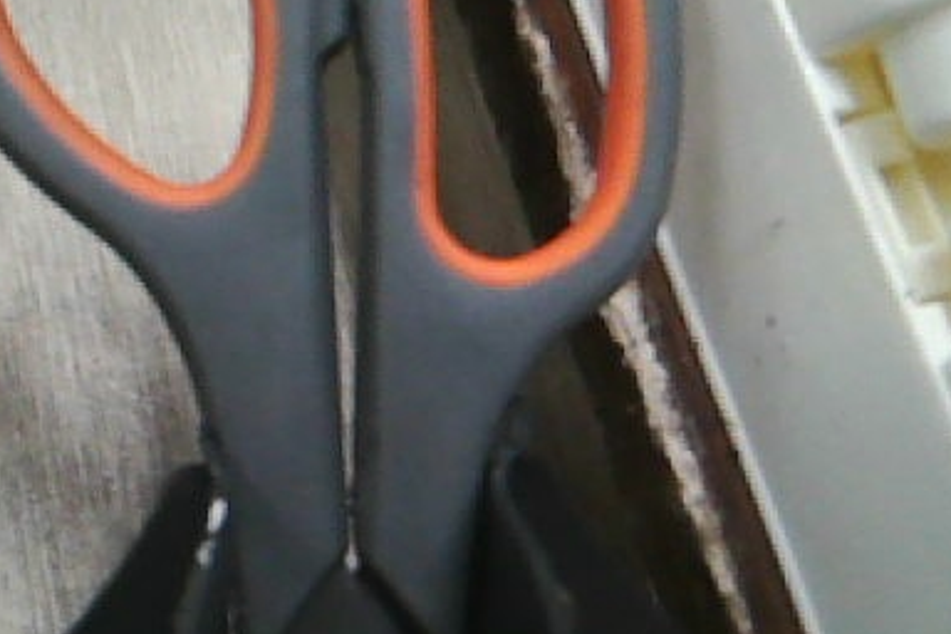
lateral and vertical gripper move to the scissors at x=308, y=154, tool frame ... 0.1 inches left and 1.5 inches up
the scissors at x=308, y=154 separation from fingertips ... 1.5 inches
